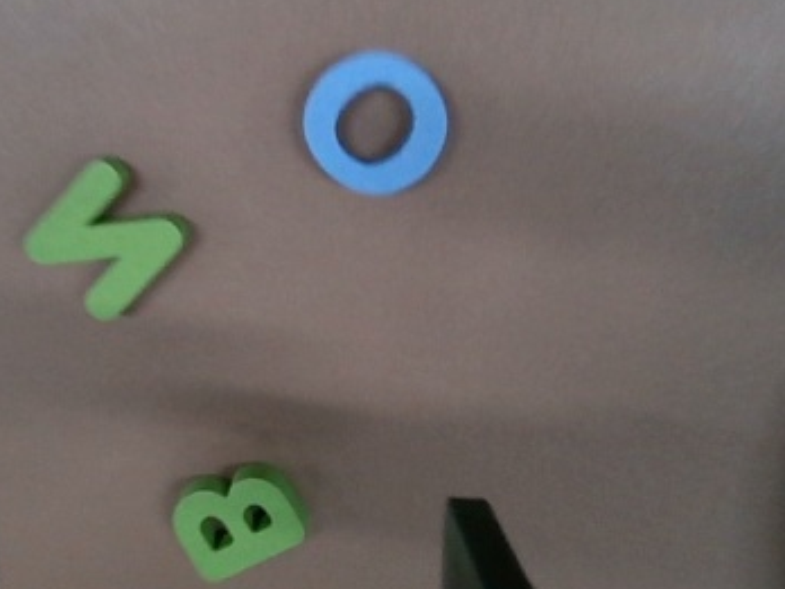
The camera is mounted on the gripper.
### Camera distance of the small green letter located at x=233, y=524, in inches?
8.9

### Teleop here, how wide is the small green letter located at x=233, y=524 so I can set the jaws, in inches?
1.3

